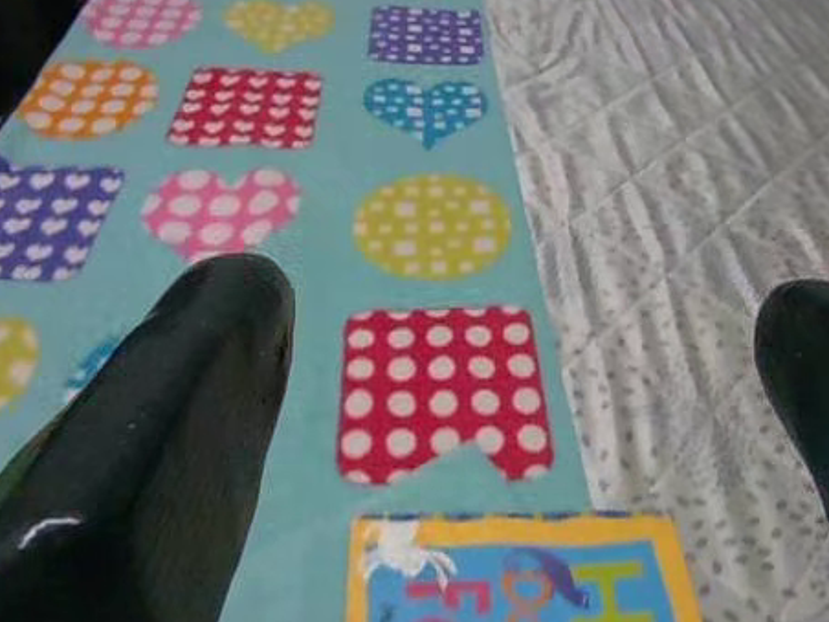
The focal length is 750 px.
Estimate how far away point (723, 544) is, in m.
0.432
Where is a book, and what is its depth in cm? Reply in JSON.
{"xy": [525, 621], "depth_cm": 37.8}
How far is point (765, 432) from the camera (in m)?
0.493
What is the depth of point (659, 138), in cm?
74.7
